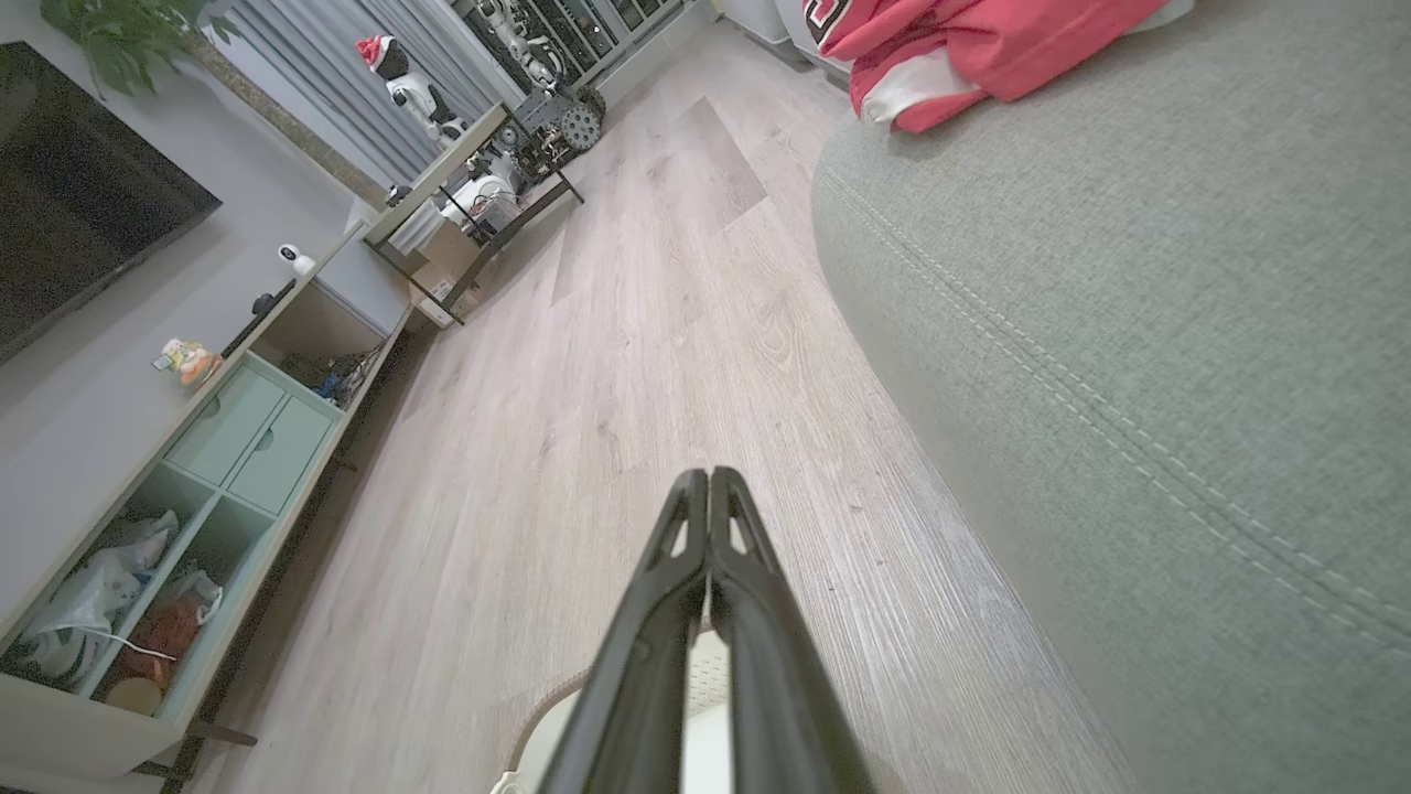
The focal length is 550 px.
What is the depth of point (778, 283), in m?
1.047
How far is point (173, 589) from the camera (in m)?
1.308
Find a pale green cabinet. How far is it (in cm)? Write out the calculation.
Pixel: (233, 431)
Opposite edges: (204, 411), (246, 444)
Apparent span = √((246 - 204)² + (444 - 411)²) = 53 px
True span ≈ 13.4 cm
Distance = focal length · true span / apparent span = 550 · 13.4 / 53 = 139.1 cm
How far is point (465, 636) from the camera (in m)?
0.954
